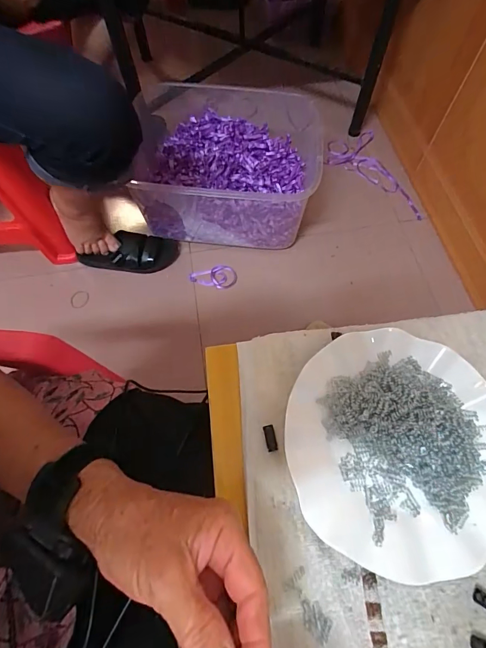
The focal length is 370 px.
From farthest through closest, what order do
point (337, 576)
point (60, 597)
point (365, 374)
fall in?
point (365, 374) > point (337, 576) > point (60, 597)

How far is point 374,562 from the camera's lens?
0.29 metres

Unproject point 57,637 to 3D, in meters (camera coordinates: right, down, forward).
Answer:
(-0.152, 0.254, 0.353)

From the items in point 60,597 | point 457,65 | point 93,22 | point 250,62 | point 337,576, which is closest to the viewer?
point 60,597

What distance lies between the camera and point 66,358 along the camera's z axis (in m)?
0.43

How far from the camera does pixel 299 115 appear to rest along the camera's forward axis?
115.0 centimetres

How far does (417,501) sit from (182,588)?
194 millimetres

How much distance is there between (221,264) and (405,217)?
1.737 feet

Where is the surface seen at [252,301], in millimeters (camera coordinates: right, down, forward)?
(25, -65, 931)

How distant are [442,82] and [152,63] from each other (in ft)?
3.10

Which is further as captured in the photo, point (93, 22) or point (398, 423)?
point (93, 22)

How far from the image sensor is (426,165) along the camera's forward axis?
3.127 feet

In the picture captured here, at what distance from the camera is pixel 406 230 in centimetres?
98.1

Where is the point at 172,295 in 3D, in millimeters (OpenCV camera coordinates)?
(-176, -82, 946)

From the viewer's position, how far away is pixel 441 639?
29.1 centimetres

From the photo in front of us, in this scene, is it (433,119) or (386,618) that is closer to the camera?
(386,618)

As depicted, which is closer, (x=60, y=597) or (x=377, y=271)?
(x=60, y=597)

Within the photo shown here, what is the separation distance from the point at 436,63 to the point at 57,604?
1265 millimetres

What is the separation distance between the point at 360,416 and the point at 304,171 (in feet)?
2.63

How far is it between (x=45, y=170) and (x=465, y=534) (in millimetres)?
661

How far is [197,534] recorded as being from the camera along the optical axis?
0.24 metres

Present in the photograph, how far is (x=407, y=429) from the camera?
12.57 inches

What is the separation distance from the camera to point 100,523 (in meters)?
0.25
